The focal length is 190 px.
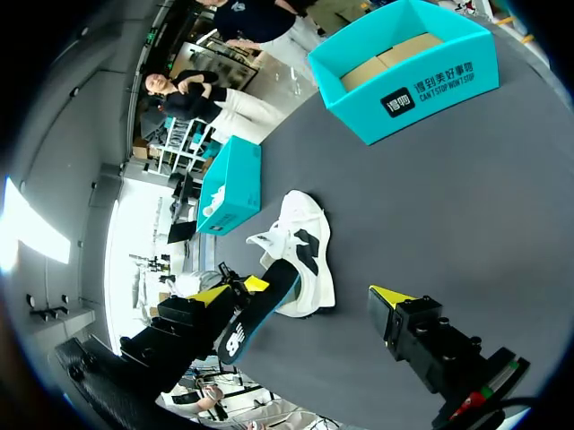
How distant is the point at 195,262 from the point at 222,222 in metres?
0.886

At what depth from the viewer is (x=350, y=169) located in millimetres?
395

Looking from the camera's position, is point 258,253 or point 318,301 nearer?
point 318,301

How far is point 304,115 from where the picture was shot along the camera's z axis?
56.1cm

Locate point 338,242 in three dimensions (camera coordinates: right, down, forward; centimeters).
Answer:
(7.9, 4.6, 38.9)

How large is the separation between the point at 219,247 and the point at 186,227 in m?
0.725

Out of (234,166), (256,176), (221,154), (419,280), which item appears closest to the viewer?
(419,280)

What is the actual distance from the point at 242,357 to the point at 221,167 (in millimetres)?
872

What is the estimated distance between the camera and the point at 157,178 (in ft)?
12.165

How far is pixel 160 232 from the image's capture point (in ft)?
11.030

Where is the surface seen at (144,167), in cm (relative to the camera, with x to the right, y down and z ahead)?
(-403.3, -138.3, 347.1)

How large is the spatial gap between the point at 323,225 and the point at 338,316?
0.654ft

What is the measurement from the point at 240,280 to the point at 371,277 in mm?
248

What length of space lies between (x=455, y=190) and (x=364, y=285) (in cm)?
23.7

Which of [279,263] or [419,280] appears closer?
[419,280]

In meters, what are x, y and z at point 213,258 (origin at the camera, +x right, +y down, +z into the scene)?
(-0.483, 0.210, 0.951)

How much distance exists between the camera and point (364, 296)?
321 millimetres

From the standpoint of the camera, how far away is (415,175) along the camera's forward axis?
285 millimetres

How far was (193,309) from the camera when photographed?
6.3 cm

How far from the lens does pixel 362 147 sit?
0.378 m

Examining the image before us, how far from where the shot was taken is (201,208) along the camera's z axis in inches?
32.53

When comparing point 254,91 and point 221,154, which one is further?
point 254,91

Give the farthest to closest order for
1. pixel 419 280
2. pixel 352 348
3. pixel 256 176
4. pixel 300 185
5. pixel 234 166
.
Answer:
pixel 256 176 > pixel 234 166 > pixel 300 185 > pixel 352 348 > pixel 419 280
